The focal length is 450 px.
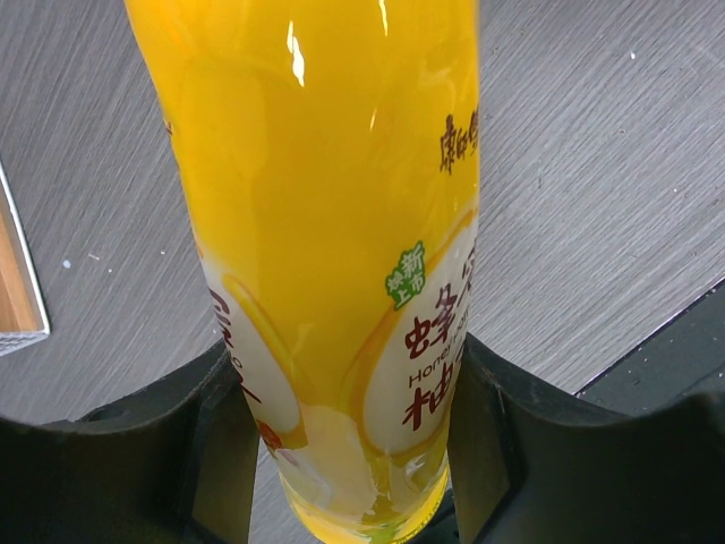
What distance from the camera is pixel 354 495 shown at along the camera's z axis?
0.364 feet

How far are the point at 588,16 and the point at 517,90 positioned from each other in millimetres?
50

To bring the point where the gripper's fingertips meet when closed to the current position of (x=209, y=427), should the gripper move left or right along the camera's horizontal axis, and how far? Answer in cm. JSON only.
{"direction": "left", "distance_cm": 2.7}

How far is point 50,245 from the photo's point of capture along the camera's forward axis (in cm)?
36.7

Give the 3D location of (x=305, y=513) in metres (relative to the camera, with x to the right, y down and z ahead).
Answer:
(-0.017, 0.070, 0.129)

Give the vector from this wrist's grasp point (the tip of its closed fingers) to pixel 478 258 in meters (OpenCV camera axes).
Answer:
(0.077, -0.028, 0.135)

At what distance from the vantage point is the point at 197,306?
347 millimetres

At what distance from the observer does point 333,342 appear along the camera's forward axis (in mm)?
76

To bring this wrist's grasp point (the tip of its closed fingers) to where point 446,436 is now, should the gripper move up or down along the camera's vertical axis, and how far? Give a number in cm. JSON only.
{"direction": "down", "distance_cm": 2.5}

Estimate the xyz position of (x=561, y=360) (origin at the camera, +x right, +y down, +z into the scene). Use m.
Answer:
(0.129, 0.056, 0.289)

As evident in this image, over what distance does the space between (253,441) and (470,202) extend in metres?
0.088

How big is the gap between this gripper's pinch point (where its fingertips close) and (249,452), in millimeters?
51

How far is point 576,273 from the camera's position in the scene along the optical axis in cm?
27.3

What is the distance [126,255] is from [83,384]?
14.1 centimetres

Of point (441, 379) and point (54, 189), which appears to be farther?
point (54, 189)

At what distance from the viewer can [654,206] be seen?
253 mm

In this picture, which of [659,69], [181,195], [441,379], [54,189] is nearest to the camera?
[441,379]

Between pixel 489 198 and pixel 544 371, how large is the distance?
0.393ft

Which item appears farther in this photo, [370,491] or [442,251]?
[370,491]

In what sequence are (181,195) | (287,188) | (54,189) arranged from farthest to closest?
(54,189) > (181,195) > (287,188)

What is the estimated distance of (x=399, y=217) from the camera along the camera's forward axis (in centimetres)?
6.5

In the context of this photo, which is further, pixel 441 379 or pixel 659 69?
pixel 659 69

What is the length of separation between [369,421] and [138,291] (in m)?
0.325

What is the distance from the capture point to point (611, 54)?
239mm

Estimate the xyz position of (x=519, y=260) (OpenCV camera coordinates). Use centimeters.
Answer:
(9.8, -0.9, 27.9)

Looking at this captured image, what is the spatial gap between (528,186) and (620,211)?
5.4cm

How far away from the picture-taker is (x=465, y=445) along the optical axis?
0.107 m
